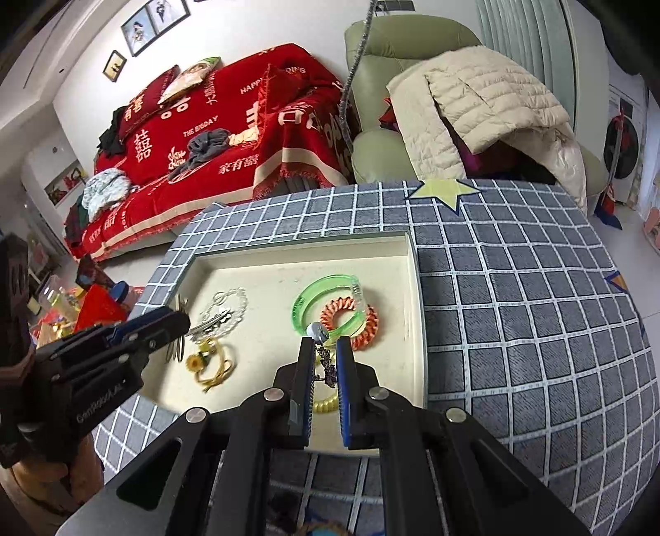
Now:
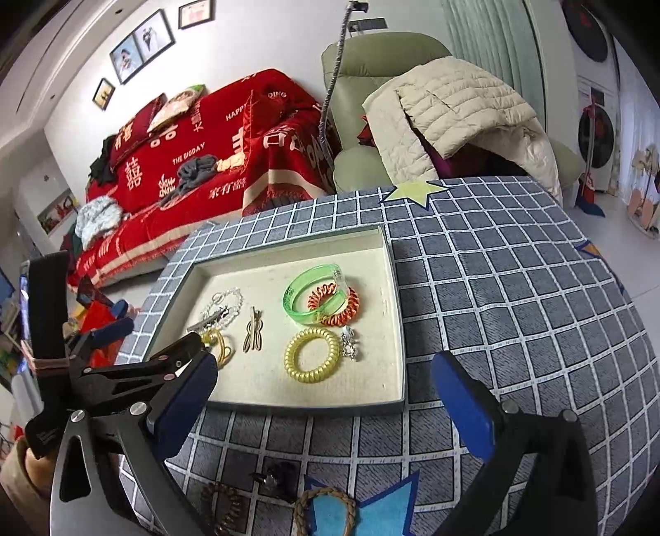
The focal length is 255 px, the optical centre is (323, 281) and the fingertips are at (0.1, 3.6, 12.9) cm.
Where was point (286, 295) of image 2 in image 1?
[295, 306]
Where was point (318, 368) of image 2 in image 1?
[328, 399]
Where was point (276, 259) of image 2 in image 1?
[286, 257]
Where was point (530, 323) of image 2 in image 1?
[555, 365]
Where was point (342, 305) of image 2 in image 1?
[359, 328]
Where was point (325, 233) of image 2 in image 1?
[343, 234]
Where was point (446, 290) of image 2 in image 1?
[473, 317]
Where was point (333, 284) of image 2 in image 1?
[350, 298]
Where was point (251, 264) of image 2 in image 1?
[258, 261]
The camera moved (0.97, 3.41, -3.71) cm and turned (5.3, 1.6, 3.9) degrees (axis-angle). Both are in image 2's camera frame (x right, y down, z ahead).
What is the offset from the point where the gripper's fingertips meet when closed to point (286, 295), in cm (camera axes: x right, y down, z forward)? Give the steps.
In image 1: (295, 306)
Lens distortion: small
Corrected for the turn = (295, 306) rotated by (-5.3, -1.6, -3.9) degrees = (290, 332)
Disparity in y = 332 - 295 = 37 px
Pixels from centre = 332 - 281 = 51 px
Depth = (focal length * move down - pixels from centre * move ahead) / disparity = (255 * 3.41 - 51 * (-3.71)) / 37 = (869.55 - (-189.21)) / 37 = 1058.76 / 37 = 28.6 cm
Right of the camera = (x - centre x) * depth / focal length = (286 - 323) * 28.6 / 255 = -4.1 cm
Down from the camera = (y - centre y) * depth / focal length = (295 - 281) * 28.6 / 255 = 1.6 cm
Offset = (right, down, depth) - fingertips = (-4.1, 1.6, 28.6) - (0.1, 3.6, 12.9) = (-4.2, -2.0, 15.7) cm
Between the fingers? no
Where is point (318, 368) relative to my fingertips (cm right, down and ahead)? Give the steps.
In image 1: (328, 399)
Lens distortion: too large to triangulate
Depth ~ 21.5 cm
Right of the camera ~ -0.4 cm
Down from the camera ~ 7.6 cm
Offset = (right, down, depth) - fingertips = (-0.4, 7.6, 21.5) - (0.1, 3.6, 12.9) = (-0.5, 4.0, 8.6) cm
Between the fingers? no
